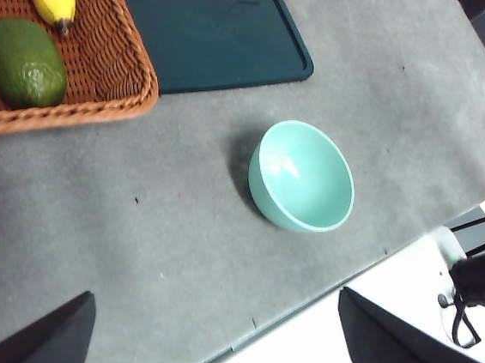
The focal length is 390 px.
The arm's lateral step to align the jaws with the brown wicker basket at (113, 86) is 0.095m to the left.
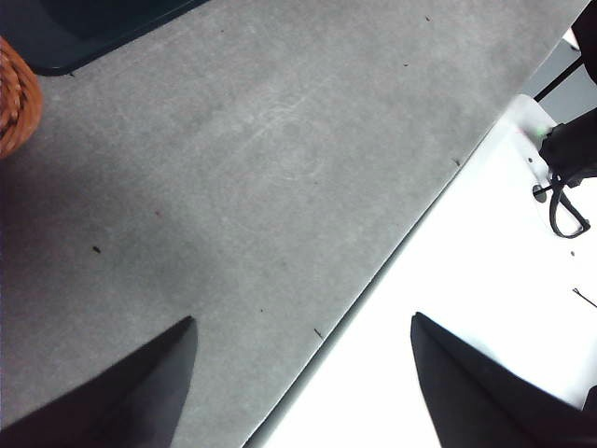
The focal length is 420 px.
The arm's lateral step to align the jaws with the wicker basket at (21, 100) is 0.143m to the left.
